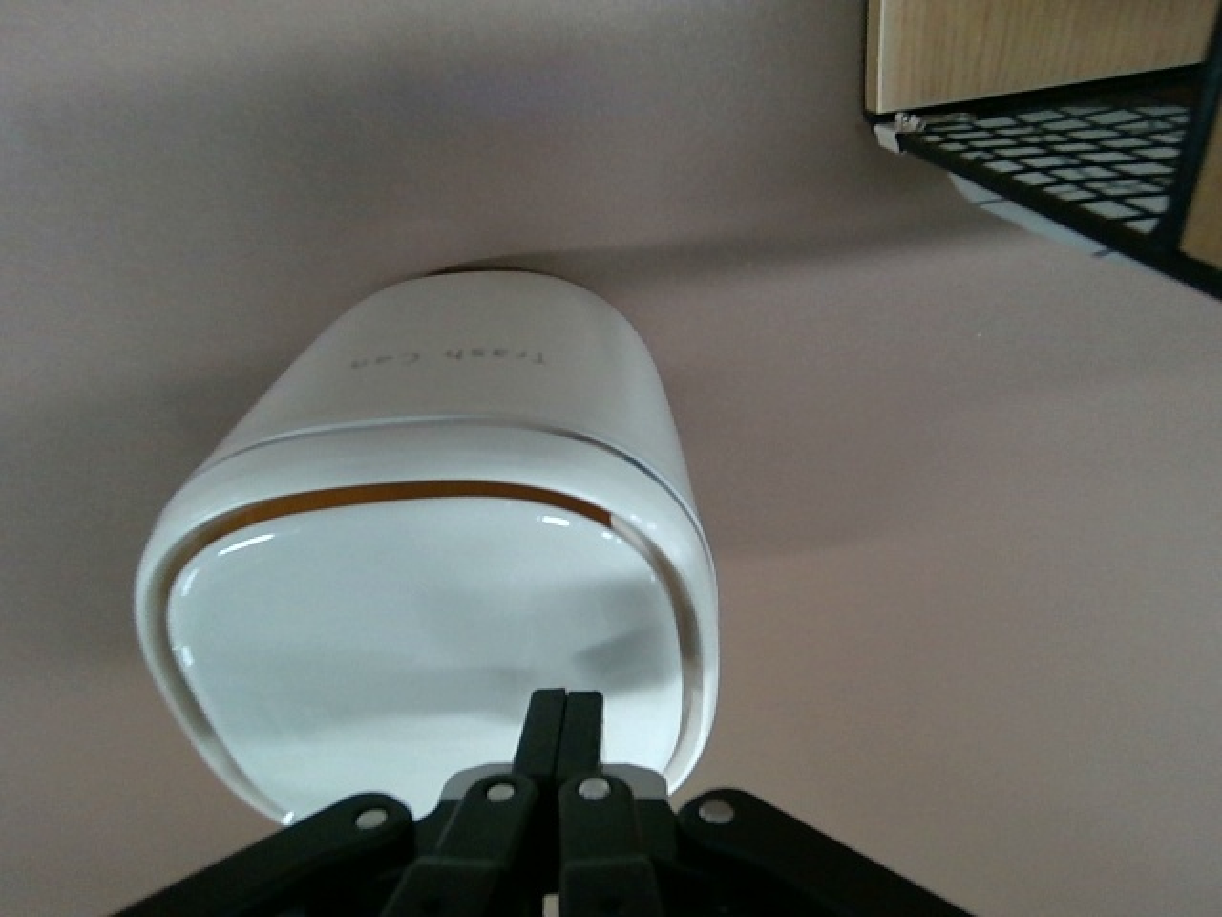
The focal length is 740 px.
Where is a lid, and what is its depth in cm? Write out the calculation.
Pixel: (363, 648)
Edges: (181, 682), (684, 613)
Size in pixels = sqrt((684 - 181)^2 + (682 - 613)^2) = 508 px
Real size ≈ 11.6 cm
Depth = focal length * real size / size in pixels = 740 * 11.6 / 508 = 16.9 cm
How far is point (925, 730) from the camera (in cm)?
40.4
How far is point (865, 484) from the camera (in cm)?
31.2
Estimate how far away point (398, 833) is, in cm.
10.4
